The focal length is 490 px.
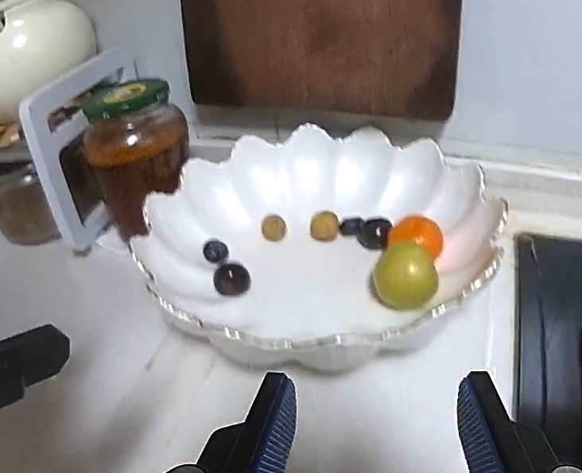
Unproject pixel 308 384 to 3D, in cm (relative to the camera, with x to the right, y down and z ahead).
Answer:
(1.0, 9.7, 31.5)

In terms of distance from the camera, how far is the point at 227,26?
0.438m

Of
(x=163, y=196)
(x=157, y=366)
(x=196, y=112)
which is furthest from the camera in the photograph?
(x=196, y=112)

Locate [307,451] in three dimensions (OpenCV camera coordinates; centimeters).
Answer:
(0.6, 12.8, 27.3)

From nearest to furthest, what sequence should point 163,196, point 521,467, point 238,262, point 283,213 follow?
point 521,467, point 238,262, point 163,196, point 283,213

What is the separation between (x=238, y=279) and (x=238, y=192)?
0.370 feet

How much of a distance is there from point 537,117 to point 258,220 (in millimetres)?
281

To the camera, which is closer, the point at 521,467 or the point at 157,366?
the point at 521,467

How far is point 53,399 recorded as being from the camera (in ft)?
1.065

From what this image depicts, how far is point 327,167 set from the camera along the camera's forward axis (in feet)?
1.565

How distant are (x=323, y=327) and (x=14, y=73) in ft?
1.246

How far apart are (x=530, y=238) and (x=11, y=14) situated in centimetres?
53.9

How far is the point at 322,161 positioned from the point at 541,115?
0.216m

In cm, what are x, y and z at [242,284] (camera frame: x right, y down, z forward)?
(-3.7, 3.7, 37.5)

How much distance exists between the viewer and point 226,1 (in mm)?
424

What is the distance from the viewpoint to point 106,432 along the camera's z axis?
11.74 inches

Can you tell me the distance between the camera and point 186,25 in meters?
0.453

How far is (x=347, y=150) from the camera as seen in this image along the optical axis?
1.555 feet

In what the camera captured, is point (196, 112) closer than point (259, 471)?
No

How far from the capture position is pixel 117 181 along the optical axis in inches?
16.41

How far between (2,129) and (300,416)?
41.1 centimetres

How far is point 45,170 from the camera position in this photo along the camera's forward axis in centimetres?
40.0
